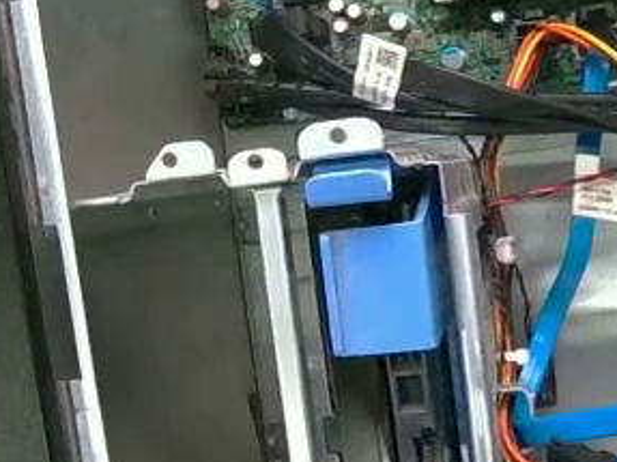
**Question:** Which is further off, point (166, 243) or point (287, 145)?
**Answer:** point (287, 145)

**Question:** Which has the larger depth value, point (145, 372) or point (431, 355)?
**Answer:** point (145, 372)

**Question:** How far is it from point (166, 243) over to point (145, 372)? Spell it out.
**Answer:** forty-six millimetres

